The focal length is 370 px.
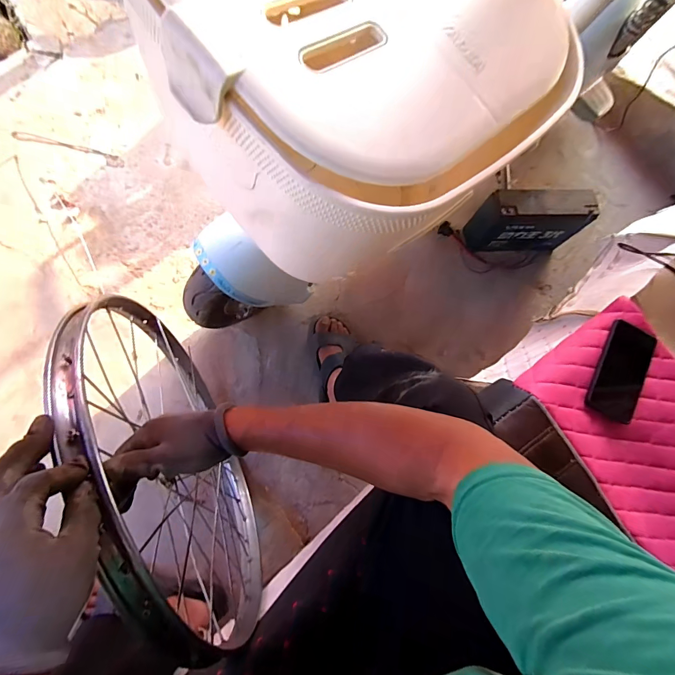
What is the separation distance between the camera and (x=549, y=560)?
210mm

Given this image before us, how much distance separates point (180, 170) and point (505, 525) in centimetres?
109.4

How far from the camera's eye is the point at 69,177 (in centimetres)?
95.8

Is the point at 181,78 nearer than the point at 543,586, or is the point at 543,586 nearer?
the point at 543,586

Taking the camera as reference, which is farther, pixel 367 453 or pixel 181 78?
pixel 367 453

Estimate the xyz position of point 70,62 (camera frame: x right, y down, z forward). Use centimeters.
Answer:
(-81.6, -83.7, 110.0)

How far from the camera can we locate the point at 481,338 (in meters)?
0.961

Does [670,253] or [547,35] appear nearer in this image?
[547,35]

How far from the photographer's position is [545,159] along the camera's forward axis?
120.5 cm

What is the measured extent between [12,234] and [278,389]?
768 mm

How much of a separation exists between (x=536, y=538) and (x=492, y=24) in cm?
36.1

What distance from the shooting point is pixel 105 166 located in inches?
38.40

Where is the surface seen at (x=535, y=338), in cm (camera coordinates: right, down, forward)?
(40.0, 0.4, 77.7)

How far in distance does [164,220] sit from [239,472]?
26.04 inches

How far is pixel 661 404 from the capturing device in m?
0.623

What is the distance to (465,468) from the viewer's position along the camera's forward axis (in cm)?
29.5

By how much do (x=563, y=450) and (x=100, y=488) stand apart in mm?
602

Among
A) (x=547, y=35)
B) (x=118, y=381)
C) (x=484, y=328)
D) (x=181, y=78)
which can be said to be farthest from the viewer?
(x=484, y=328)

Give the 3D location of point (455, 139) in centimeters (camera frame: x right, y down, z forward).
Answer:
(7.9, -13.4, 25.9)

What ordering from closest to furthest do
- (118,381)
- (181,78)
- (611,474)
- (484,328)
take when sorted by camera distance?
1. (181,78)
2. (611,474)
3. (118,381)
4. (484,328)

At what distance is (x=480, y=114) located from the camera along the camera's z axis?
269 millimetres

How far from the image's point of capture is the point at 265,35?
231 mm

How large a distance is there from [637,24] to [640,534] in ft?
3.373
